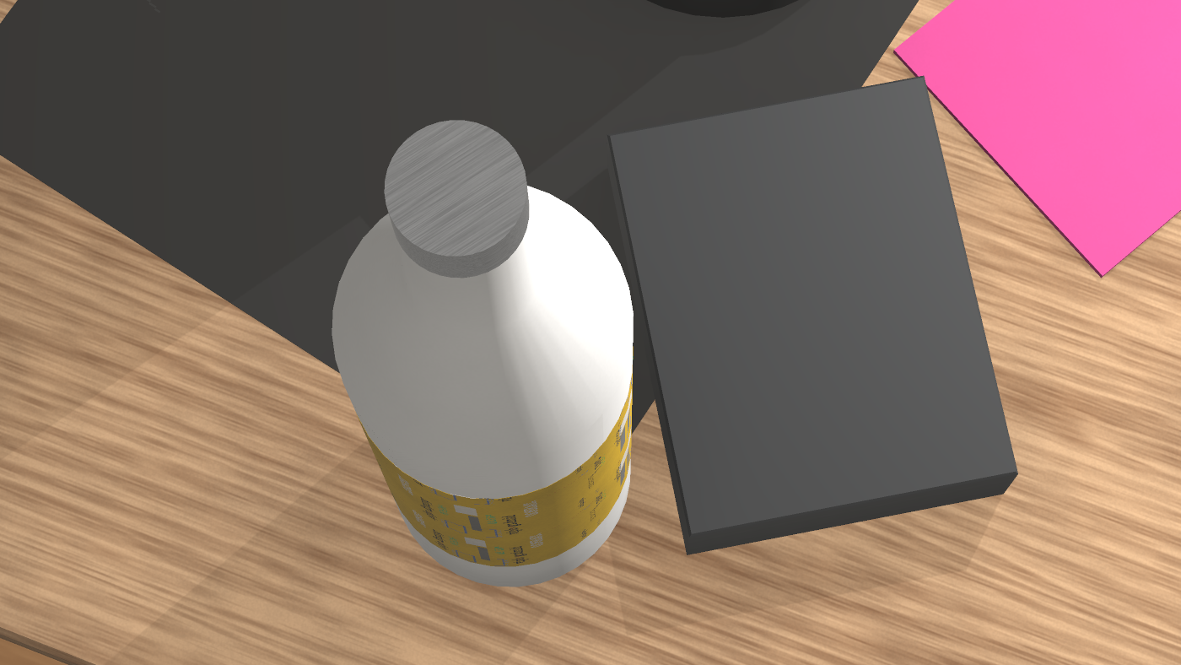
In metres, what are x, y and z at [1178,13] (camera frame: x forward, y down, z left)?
(0.890, -0.105, -0.195)

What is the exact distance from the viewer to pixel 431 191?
56.5cm

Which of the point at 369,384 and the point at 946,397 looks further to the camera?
the point at 946,397

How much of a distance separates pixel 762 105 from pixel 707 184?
0.032 m

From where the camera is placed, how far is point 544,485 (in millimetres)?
700

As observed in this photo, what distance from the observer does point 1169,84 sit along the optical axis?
0.884m

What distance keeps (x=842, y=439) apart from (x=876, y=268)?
0.182ft

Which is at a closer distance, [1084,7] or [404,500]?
[404,500]

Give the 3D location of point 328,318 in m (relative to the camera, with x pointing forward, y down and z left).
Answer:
(0.869, -0.004, 0.085)

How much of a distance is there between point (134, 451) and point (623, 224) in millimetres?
173

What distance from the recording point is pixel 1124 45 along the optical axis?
88.7 cm

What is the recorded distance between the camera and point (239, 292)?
0.872 m

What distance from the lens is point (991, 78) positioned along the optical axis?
0.885 metres

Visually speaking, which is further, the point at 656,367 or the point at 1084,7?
the point at 1084,7

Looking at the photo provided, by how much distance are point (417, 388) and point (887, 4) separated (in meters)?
0.310

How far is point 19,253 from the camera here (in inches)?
34.51

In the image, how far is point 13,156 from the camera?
0.884 metres
